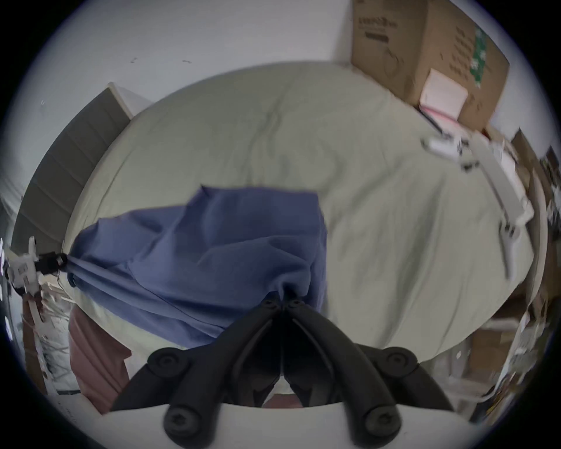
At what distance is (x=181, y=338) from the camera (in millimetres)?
155

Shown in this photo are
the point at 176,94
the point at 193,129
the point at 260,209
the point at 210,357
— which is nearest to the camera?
the point at 210,357

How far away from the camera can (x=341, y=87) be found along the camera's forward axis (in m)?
0.36

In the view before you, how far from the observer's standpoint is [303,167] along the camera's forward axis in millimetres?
230

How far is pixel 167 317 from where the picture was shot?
0.17 meters

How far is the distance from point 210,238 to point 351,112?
0.37 meters

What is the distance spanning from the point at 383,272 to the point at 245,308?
0.15 meters

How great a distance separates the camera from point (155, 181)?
26.8 cm

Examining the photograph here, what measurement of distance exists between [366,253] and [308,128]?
0.779 feet

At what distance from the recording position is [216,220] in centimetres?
20.3

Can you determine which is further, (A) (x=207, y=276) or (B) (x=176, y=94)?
(B) (x=176, y=94)

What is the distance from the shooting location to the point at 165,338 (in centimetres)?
15.7

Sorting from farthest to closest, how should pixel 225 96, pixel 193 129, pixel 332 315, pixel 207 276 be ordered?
pixel 225 96, pixel 193 129, pixel 207 276, pixel 332 315

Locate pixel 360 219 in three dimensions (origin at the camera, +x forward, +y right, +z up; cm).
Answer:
(18.5, 9.7, 0.6)

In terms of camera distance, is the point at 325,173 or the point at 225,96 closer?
the point at 325,173

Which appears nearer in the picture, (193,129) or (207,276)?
(207,276)

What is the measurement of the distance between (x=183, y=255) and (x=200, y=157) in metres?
0.19

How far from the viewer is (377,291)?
14.8cm

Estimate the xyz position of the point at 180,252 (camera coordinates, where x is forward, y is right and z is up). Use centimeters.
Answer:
(18.3, -12.6, -3.5)

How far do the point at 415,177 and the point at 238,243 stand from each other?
281 millimetres

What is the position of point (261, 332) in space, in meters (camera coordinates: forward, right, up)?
(0.067, -0.009, -0.050)

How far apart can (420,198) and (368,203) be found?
94 mm

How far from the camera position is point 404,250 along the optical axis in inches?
6.36
